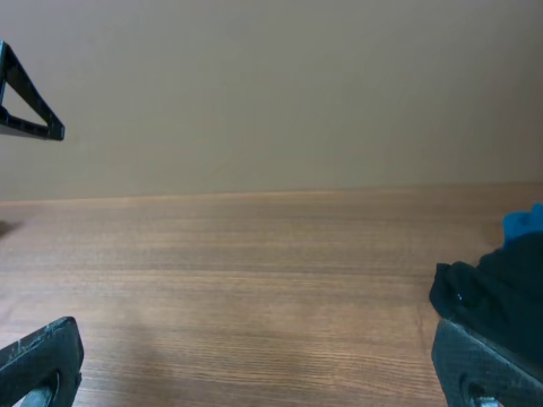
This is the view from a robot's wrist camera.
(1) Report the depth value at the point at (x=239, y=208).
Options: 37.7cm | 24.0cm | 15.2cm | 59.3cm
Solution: 59.3cm
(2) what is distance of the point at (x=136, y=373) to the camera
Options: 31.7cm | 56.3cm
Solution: 31.7cm
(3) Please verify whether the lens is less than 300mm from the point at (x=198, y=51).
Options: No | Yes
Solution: No
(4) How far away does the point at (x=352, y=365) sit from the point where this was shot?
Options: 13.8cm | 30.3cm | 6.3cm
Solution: 30.3cm
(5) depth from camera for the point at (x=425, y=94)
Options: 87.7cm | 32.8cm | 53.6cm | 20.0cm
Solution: 53.6cm
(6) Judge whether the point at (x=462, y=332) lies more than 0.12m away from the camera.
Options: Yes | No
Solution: No
